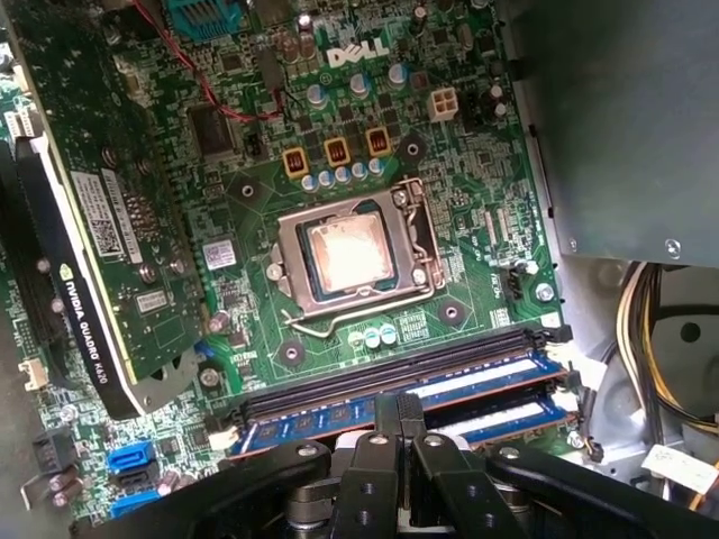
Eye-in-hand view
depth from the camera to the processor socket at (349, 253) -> 7.6 in
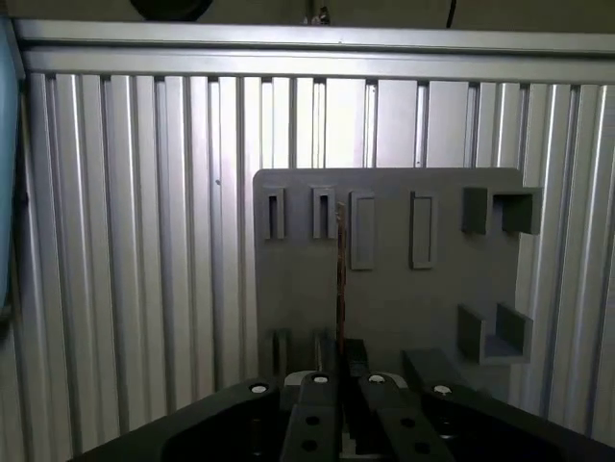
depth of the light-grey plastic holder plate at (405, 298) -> 11.7 in
